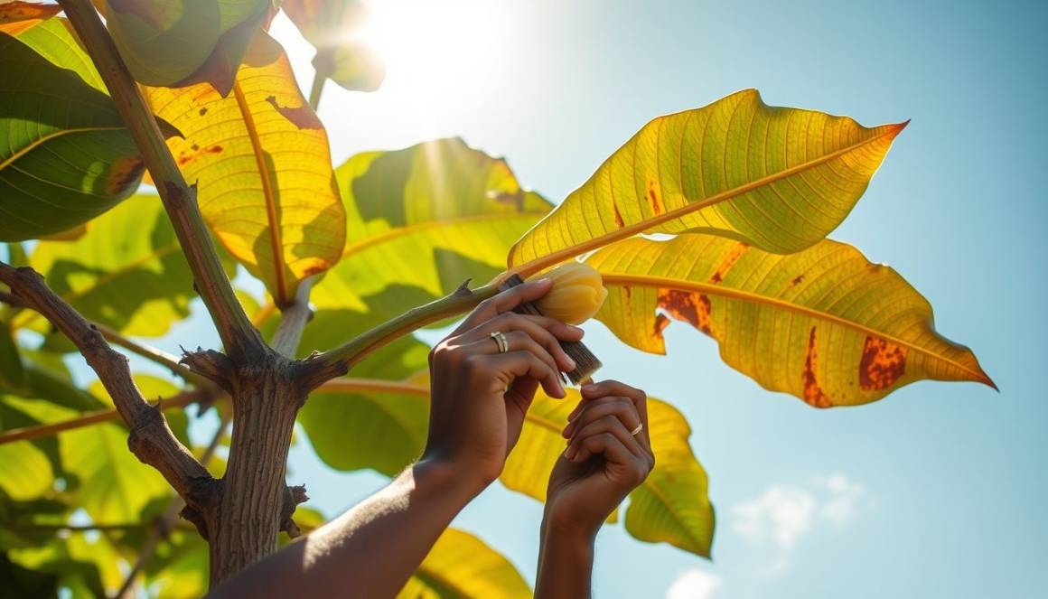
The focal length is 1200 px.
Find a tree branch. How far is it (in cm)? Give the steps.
Position in the image: (405, 326)
Edges: (321, 361), (495, 286)
Apparent span = √((495 - 321)² + (361 - 286)²) = 189 px
True span ≈ 14.5 cm
Depth = focal length × true span / apparent span = 1200 × 14.5 / 189 = 92.1 cm
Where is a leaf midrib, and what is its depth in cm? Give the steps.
Position in the image: (686, 210)
Edges: (500, 278), (905, 125)
Apparent span = √((905 - 500)² + (278 - 125)²) = 433 px
True span ≈ 39.3 cm
Depth = focal length × true span / apparent span = 1200 × 39.3 / 433 = 108.9 cm
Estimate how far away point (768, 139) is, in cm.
107.5
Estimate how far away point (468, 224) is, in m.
1.489
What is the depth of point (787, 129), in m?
1.066
